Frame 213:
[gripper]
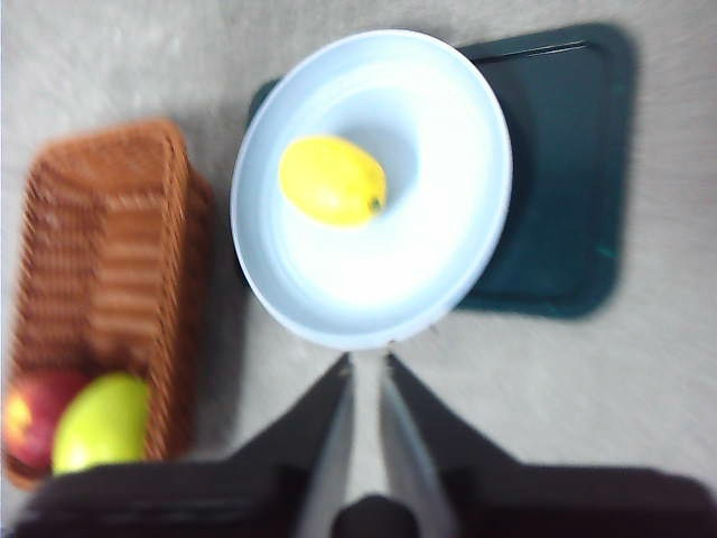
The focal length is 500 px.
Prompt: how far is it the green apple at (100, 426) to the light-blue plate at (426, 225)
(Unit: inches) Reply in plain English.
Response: The green apple at (100, 426) and the light-blue plate at (426, 225) sit about 9.9 inches from each other.

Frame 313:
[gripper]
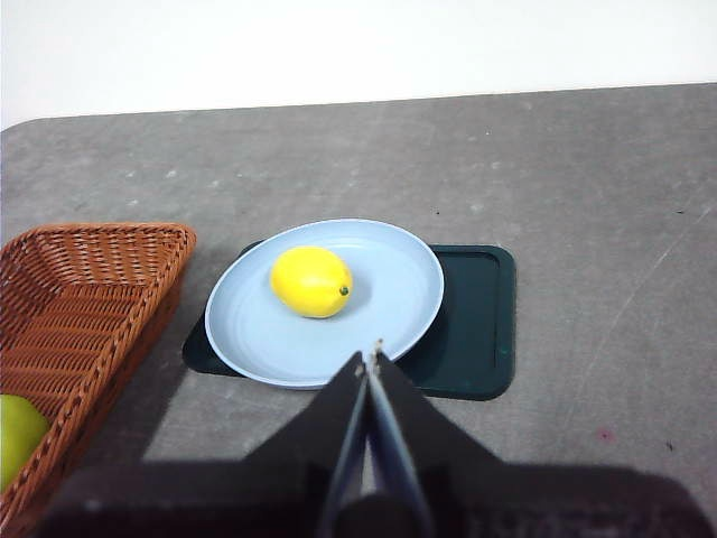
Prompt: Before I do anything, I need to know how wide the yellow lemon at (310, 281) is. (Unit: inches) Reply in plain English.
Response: The yellow lemon at (310, 281) has a width of 2.6 inches.

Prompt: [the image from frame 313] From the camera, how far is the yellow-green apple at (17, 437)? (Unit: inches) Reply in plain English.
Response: In camera coordinates, the yellow-green apple at (17, 437) has a depth of 12.1 inches.

